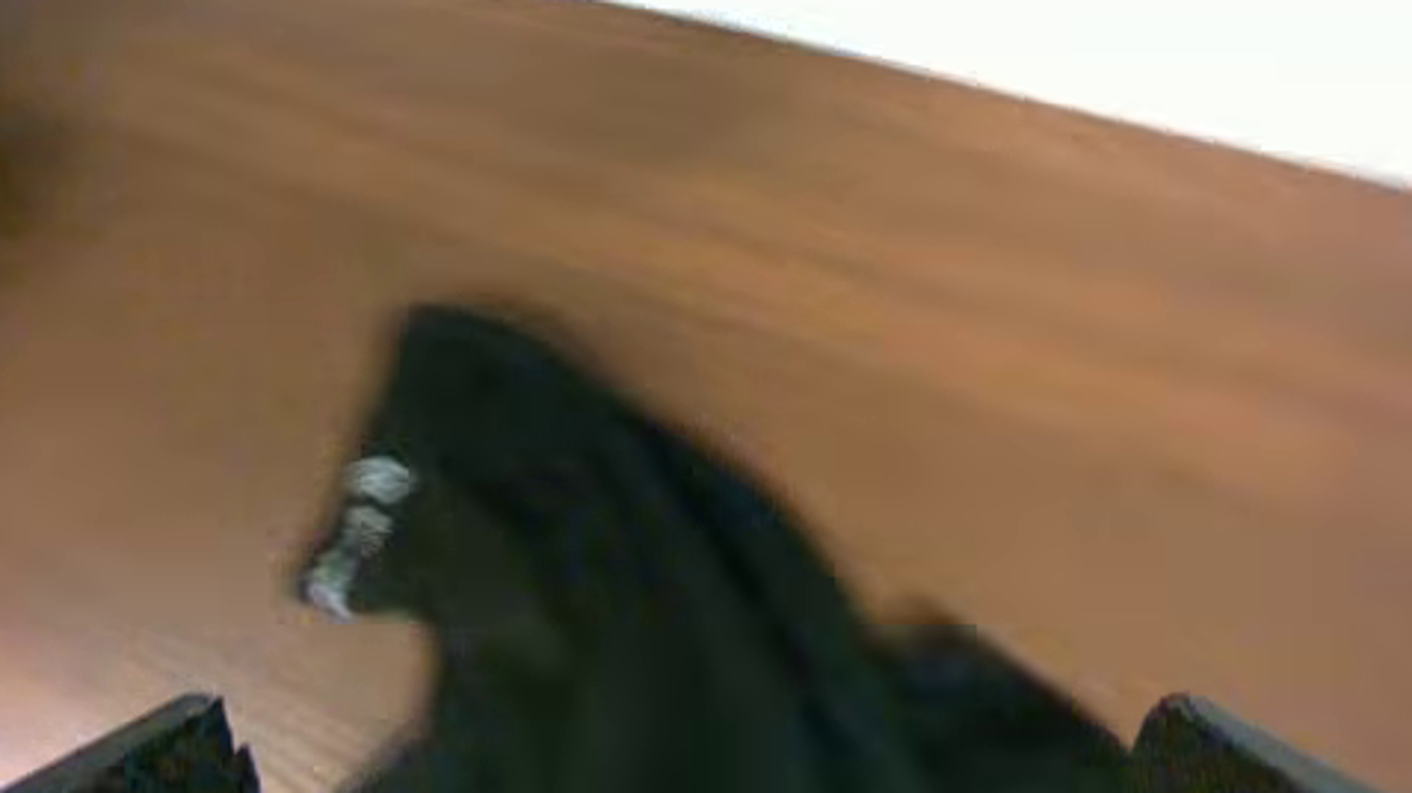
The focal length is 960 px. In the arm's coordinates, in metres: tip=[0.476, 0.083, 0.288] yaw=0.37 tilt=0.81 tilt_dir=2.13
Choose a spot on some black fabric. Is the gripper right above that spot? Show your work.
Black fabric: pixel (697, 764)
Spot straight below the gripper: (831, 756)
Error right in the picture ≈ -0.052 m
Error up in the picture ≈ -0.004 m
Picture right, in the arm's axes = (cos(yaw), sin(yaw)) = (cos(0.37), sin(0.37)) = (0.932, 0.362)
Picture up, in the arm's axes = (-sin(yaw), cos(yaw)) = (-0.362, 0.932)
Move = error right × picture right + error up × picture up = -0.052 × (0.932, 0.362) + (-0.004) × (-0.362, 0.932) = (-0.047, -0.023) m
Goal = tip + move = (0.476, 0.083) + (-0.047, -0.023) = (0.429, 0.060) m
Length of the move = √((-0.047)² + (-0.023)²) = 0.052 m
Lined up (within 0.02 m)? 0.052 ≥ 0.02, so no
